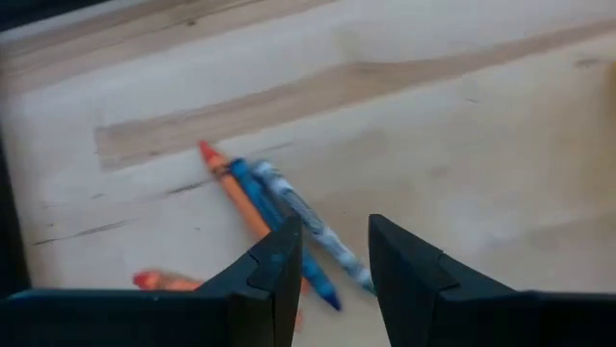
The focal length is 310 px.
**Question:** What vertical correction in the tool frame aligns the tool tip with the blue crayon? Give it in cm.
**Answer:** Down: 4.1 centimetres

**Question:** Relative to my fingertips, how far to the side is the blue crayon? Give it in cm.
**Answer:** Left: 0.9 centimetres

**Question:** Approach-axis distance from fingertips to the blue crayon, please. Give it in cm.
**Answer:** 3.0 centimetres

